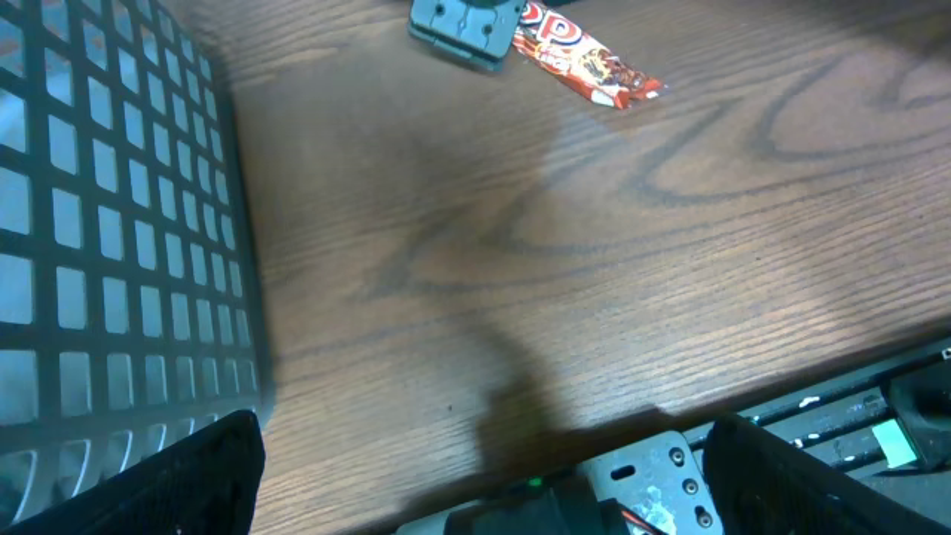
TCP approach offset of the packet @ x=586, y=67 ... 0.350m.
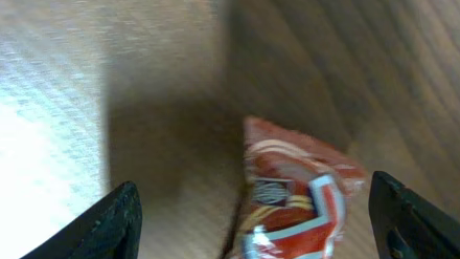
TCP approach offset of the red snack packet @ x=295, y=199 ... 0.008m.
